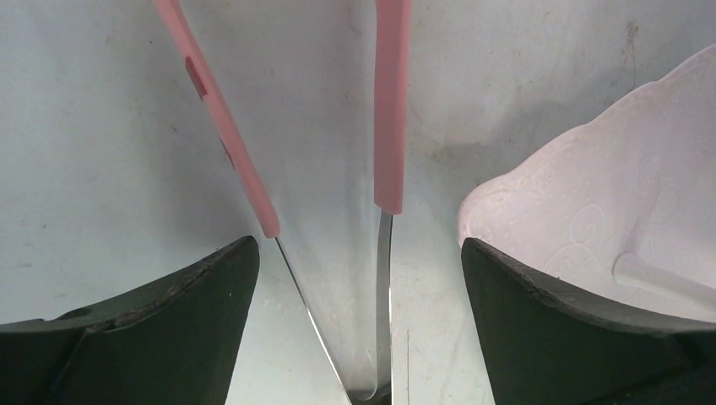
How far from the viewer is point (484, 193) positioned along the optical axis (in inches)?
7.45

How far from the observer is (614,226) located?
8.87 inches

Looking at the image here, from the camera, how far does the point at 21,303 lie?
0.420 feet

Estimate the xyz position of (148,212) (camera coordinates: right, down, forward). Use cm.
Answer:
(-8.1, 0.3, 13.7)

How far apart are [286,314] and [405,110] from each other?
4.25 inches

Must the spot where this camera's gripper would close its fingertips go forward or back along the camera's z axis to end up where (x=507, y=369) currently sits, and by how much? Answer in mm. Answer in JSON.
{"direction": "back", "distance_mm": 46}

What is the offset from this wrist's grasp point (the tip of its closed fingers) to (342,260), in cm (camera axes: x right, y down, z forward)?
(-0.6, 0.9, 2.1)

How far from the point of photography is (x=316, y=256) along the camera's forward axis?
0.542 ft

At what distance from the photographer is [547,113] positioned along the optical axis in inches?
7.75

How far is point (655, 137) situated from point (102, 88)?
28.8cm

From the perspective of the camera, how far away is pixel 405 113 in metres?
0.167

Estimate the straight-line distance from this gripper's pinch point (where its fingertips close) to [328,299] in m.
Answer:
0.038

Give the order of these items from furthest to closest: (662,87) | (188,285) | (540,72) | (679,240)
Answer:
1. (679,240)
2. (662,87)
3. (540,72)
4. (188,285)

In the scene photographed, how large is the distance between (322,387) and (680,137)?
26.6cm

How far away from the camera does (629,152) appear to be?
217 millimetres

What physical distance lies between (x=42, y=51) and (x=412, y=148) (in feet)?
0.462

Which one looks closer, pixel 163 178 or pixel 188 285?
pixel 188 285

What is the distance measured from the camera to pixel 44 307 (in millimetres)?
131

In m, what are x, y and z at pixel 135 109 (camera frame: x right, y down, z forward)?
(-0.081, -0.034, 0.129)

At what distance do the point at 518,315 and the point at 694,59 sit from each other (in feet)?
0.792

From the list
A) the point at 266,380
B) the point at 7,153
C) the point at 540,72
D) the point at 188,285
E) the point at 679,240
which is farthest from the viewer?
the point at 679,240

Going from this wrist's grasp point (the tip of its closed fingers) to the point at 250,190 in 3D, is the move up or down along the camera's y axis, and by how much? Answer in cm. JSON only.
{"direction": "up", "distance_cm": 2.3}

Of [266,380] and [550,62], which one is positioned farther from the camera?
[550,62]

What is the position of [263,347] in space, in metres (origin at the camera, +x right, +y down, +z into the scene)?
(-0.045, 0.066, 0.165)

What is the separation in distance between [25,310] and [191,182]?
7.3 centimetres

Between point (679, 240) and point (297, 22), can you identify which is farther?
point (679, 240)

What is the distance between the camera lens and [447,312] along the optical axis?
0.200m
